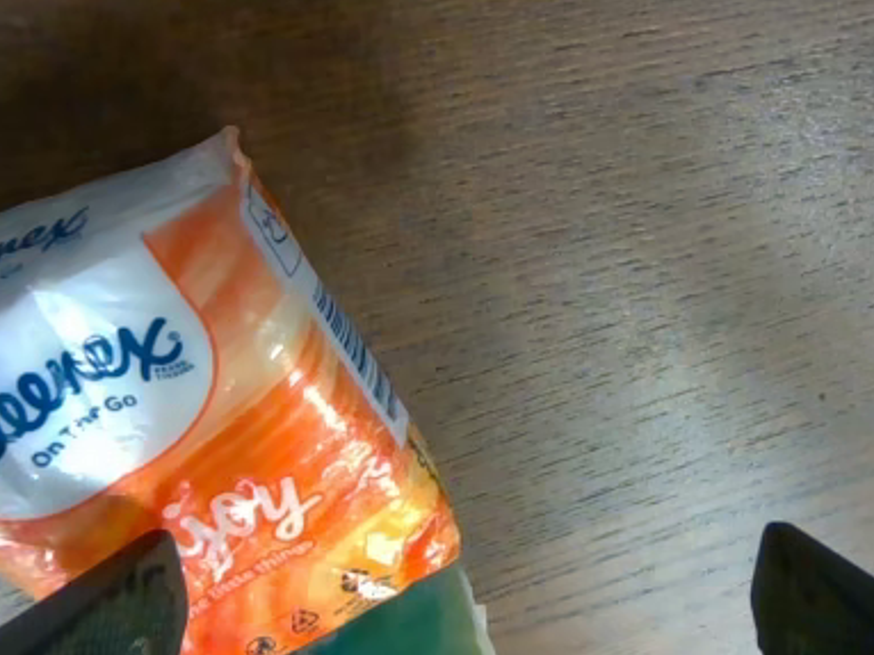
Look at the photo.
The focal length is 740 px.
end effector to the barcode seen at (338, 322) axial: 1.5 cm
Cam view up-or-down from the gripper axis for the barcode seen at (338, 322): Up
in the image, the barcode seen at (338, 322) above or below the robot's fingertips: Above
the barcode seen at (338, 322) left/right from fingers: Left by 1.7 cm
